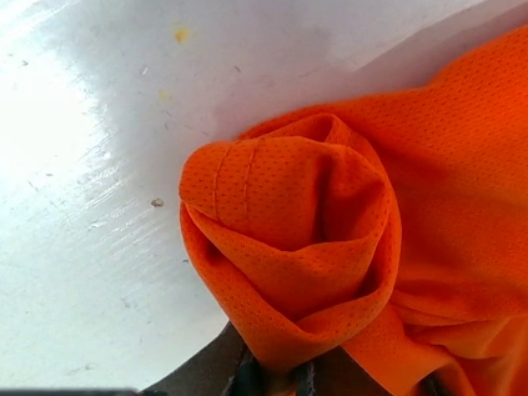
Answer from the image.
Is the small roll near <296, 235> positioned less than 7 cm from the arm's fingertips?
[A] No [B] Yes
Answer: [B] Yes
